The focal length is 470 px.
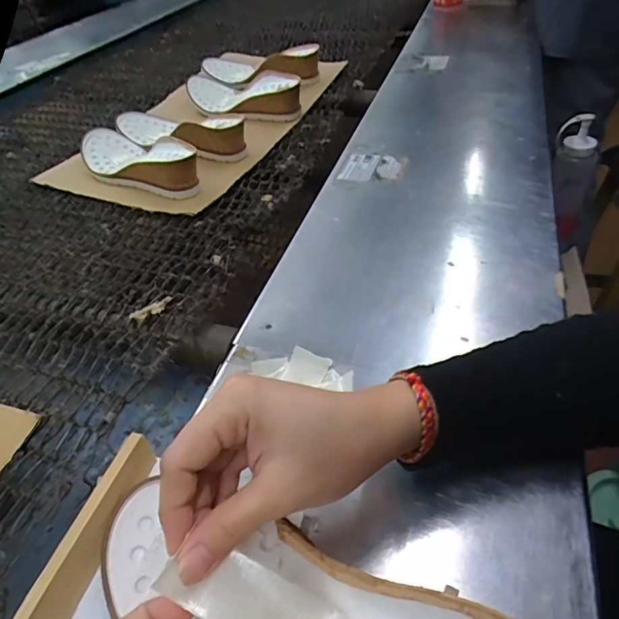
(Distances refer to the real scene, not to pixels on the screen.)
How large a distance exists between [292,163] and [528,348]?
50.8 centimetres

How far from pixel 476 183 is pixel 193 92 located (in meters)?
0.55

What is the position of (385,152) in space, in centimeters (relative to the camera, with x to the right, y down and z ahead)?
(10.2, -21.1, 62.9)

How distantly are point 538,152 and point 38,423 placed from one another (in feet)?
2.08

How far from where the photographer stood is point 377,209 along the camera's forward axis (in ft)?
1.75

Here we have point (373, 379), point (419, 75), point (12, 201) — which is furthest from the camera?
point (419, 75)

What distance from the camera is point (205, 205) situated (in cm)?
62.0

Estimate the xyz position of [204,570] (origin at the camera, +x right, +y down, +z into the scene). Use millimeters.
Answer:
(-46, 115, 207)

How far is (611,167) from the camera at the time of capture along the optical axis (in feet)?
3.64

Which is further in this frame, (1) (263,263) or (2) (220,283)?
(1) (263,263)

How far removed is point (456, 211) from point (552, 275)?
0.435 feet

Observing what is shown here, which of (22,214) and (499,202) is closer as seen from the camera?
(499,202)

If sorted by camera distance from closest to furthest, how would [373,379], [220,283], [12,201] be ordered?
[373,379], [220,283], [12,201]

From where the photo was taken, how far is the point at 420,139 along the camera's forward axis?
65.3 centimetres

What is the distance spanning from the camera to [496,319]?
1.298 feet

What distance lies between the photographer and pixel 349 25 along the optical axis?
4.067 feet

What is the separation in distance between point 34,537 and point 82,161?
552 mm

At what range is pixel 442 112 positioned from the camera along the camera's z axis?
0.75 metres

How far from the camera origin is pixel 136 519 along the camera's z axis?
249 millimetres

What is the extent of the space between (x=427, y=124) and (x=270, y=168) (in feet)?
0.79

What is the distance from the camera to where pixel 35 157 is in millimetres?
760

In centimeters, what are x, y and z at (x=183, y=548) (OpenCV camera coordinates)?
(-5.6, 10.5, 20.6)

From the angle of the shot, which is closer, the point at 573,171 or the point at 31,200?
the point at 31,200
